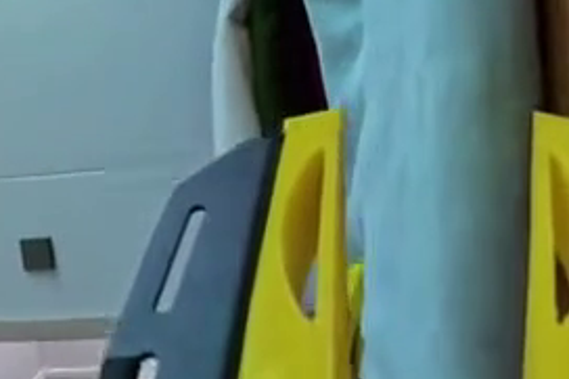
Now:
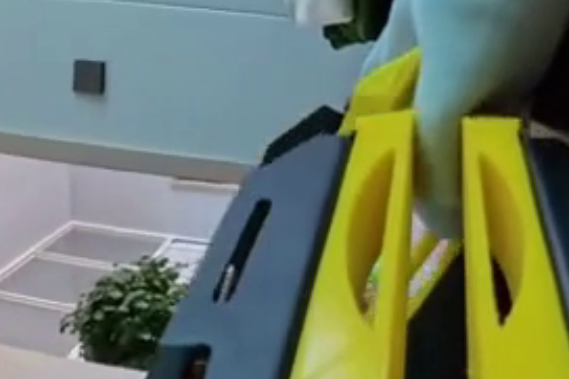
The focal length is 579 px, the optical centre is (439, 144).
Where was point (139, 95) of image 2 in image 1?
[88, 264]
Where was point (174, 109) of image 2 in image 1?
[127, 272]
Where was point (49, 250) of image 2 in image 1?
out of view
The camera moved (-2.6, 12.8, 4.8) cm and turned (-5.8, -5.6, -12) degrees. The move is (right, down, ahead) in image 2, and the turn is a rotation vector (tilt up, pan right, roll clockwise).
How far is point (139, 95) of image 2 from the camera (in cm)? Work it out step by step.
In image 1: (88, 264)
Lens distortion: too large to triangulate
Estimated depth ≈ 149.2 cm
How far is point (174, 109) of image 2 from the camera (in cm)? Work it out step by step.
In image 1: (127, 272)
Lens distortion: too large to triangulate
Estimated depth ≈ 151.5 cm
